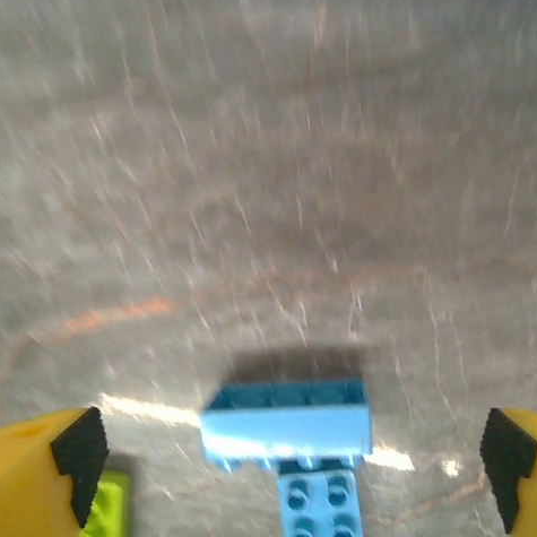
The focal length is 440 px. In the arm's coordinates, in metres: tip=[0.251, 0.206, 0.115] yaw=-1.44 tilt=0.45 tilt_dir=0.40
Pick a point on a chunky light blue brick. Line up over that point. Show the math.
Chunky light blue brick: pixel (308, 423)
Spot straight below the gripper: (322, 339)
Gap right in the image: about -0.003 m
Gap up in the image: about -0.025 m
Image right, in the arm's axes = (cos(yaw), sin(yaw)) = (cos(-1.44), sin(-1.44)) = (0.130, -0.991)
Image up, in the arm's axes = (-sin(yaw), cos(yaw)) = (0.991, 0.130)
Move = gap right * image right + gap up * image up = -0.003 * (0.130, -0.991) + (-0.025) * (0.991, 0.130) = (-0.025, 0.000) m
Goal = tip + move = (0.251, 0.206) + (-0.025, 0.000) = (0.226, 0.206) m
Length of the move = sqrt((-0.025)^2 + 0.000^2) = 0.025 m
Already lined up (within 0.02 m)? 0.025 >= 0.02, so no
